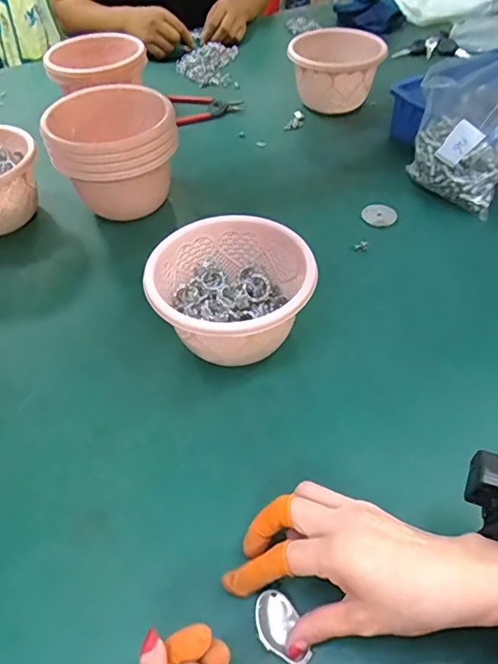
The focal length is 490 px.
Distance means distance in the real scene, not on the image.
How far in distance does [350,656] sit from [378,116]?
0.773 m

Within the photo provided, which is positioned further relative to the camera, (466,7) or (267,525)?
(466,7)

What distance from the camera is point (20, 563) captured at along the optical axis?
364 millimetres

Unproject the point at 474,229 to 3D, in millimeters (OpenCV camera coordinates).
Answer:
(279, -126, 609)

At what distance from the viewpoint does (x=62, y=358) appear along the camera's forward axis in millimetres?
494

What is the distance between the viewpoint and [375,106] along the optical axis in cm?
83.2

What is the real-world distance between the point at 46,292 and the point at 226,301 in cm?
22.7

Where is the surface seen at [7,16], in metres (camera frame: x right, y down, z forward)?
(-1.065, -1.390, 2.173)

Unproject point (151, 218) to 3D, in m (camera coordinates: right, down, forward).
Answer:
(-0.124, -0.145, 0.631)

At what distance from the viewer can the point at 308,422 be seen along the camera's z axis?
1.426 feet

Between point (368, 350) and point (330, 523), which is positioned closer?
point (330, 523)

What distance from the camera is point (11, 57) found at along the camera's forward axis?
7.553 feet

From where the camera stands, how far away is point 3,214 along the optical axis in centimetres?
58.9

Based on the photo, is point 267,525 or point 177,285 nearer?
point 267,525

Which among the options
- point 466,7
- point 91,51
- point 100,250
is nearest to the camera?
point 100,250

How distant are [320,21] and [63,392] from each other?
38.54 inches

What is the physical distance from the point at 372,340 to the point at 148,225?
315 millimetres

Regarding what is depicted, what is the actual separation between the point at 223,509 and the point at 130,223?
0.393 m

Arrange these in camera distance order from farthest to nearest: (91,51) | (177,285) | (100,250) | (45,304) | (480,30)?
1. (480,30)
2. (91,51)
3. (100,250)
4. (45,304)
5. (177,285)

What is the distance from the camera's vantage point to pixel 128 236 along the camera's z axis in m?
0.616

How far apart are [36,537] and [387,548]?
25.7cm

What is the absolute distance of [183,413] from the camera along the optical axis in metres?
0.436

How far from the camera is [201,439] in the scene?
41.8 centimetres
